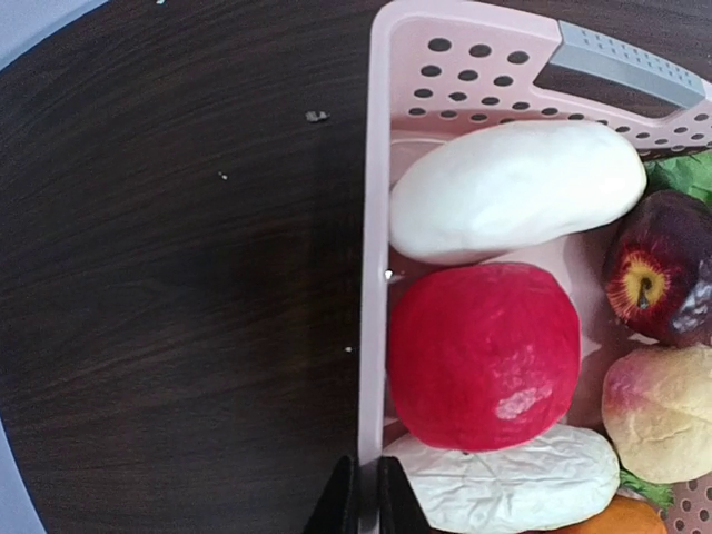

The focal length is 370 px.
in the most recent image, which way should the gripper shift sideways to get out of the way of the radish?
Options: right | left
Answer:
left
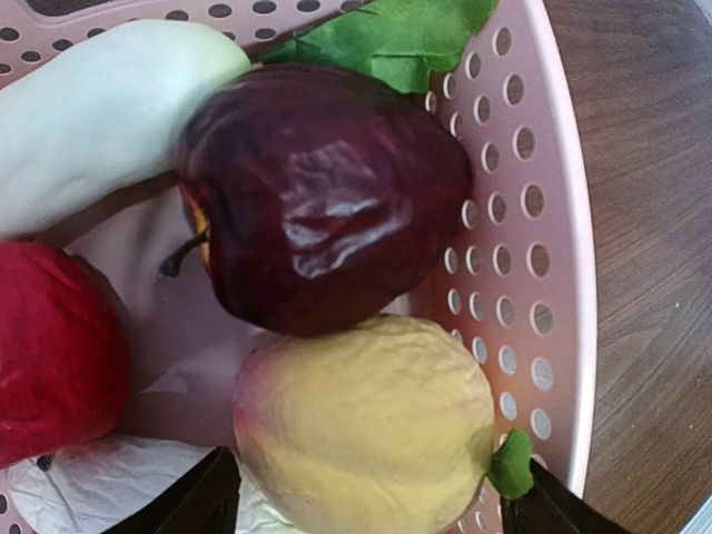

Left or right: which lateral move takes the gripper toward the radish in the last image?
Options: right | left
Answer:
left
